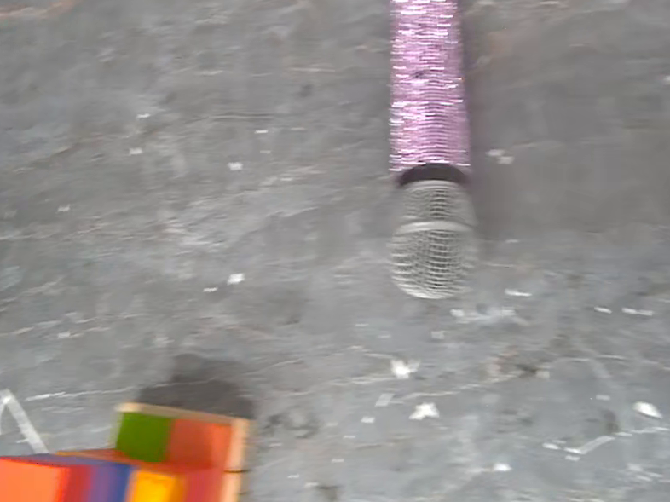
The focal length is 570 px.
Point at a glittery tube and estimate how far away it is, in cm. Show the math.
Pixel: (427, 57)
Edge pixels: (393, 33), (459, 29)
Size in pixels = sqrt((459 - 393)**2 + (33 - 29)**2) = 66 px
Real size ~ 3.8 cm
Depth = focal length * real size / size in pixels = 570 * 3.8 / 66 = 32.8 cm
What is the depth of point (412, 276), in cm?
29.1
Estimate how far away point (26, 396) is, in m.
0.342
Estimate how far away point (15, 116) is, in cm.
40.5
